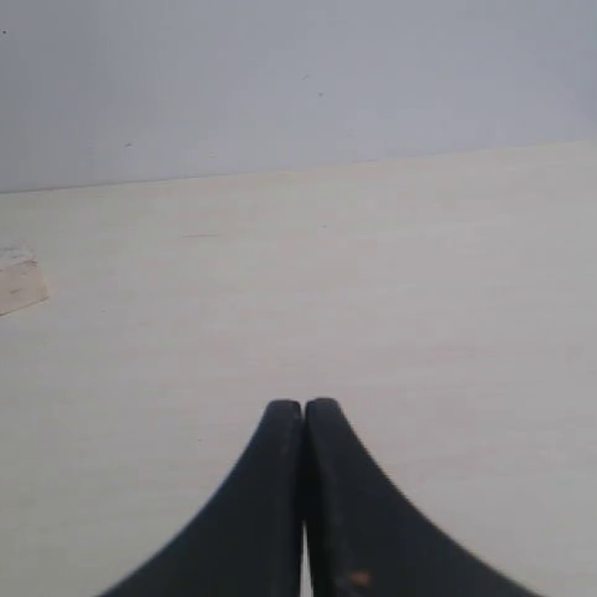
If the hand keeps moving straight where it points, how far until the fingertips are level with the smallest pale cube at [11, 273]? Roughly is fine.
About 35 cm along the axis.

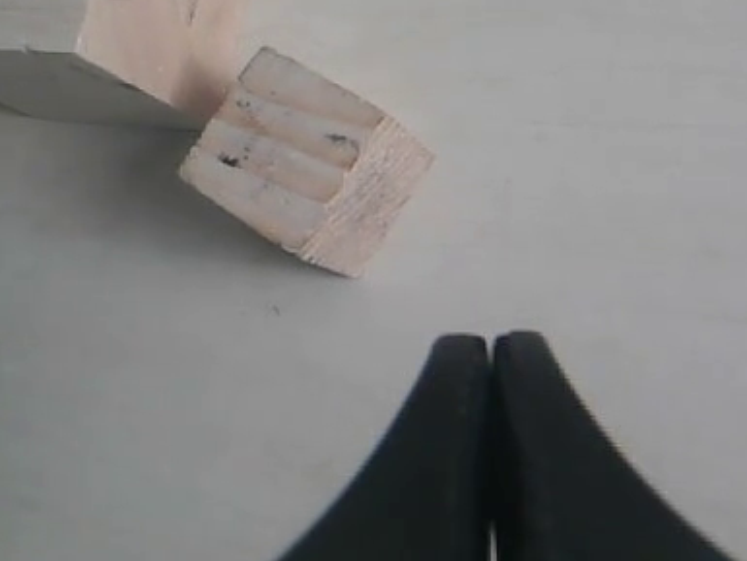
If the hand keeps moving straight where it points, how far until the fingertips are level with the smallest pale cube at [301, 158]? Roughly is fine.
About 16 cm along the axis.

